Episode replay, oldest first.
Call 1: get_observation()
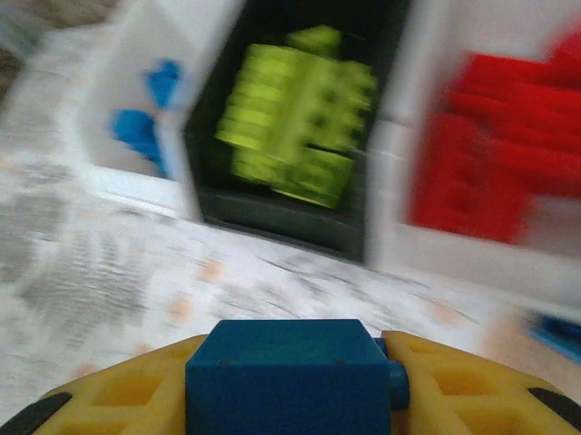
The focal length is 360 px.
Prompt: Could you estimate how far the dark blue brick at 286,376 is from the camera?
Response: roughly 69 mm

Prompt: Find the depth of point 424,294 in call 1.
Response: roughly 197 mm

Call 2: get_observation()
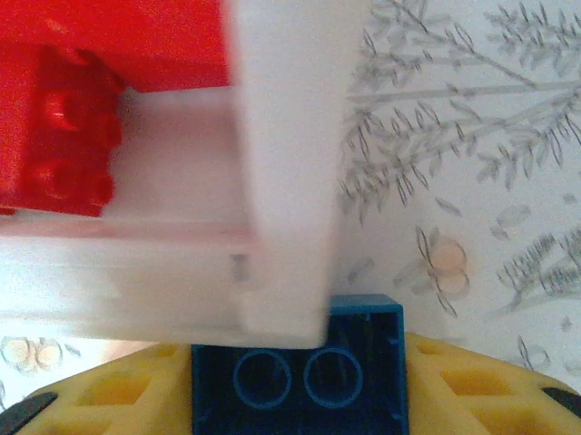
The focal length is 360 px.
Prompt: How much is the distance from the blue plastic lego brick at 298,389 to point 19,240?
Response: roughly 63 mm

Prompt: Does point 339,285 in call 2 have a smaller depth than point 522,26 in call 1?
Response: yes

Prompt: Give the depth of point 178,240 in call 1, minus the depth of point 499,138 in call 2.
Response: 177 mm

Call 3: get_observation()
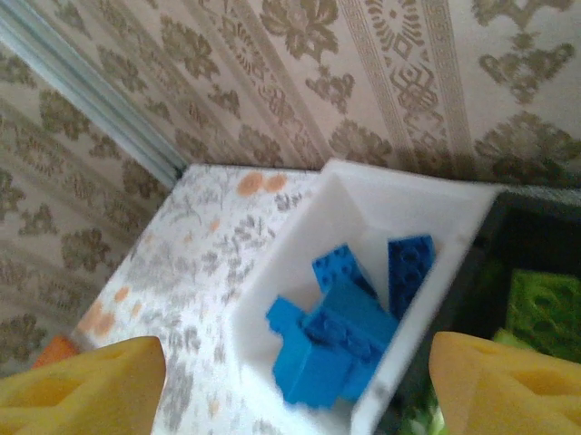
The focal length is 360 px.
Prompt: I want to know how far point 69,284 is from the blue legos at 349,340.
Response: roughly 470 mm

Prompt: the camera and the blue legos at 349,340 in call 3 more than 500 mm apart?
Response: no

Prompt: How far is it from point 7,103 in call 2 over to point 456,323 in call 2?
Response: roughly 120 mm

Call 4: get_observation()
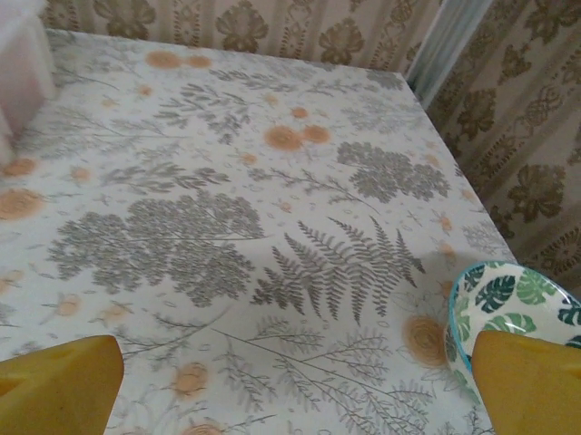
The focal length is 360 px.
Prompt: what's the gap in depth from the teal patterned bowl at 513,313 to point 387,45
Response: roughly 245 mm

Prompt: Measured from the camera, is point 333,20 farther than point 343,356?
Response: yes

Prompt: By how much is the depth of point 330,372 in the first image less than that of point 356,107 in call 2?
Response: 35 mm

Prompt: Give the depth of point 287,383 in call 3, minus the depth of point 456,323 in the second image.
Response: 111 mm

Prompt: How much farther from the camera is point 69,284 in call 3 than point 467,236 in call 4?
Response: 157 mm

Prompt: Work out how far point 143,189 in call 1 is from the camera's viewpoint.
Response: roughly 257 mm

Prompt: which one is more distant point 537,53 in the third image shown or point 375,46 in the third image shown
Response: point 375,46 in the third image shown

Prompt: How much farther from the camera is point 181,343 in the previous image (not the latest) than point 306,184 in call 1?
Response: 135 mm

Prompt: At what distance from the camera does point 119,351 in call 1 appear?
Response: roughly 262 mm

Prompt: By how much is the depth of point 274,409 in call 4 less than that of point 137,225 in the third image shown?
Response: 359 mm

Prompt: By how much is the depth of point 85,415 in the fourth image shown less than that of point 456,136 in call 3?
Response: 204 mm

